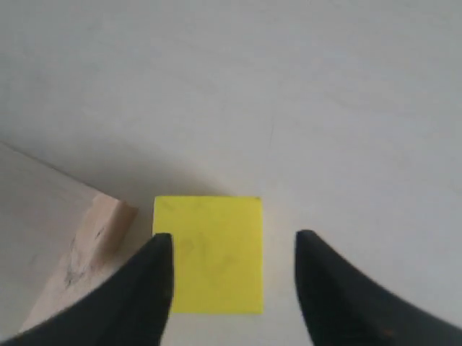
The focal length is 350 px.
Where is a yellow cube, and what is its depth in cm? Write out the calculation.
Position in the image: (217, 233)
Edges: (208, 196), (208, 313)
Span in the image = 313 - 196 = 117 px
Physical span ≈ 5.9 cm
Depth = focal length × physical span / span in the image = 350 × 5.9 / 117 = 17.6 cm
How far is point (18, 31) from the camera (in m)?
0.29
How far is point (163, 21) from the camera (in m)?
0.29
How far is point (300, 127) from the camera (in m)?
0.27
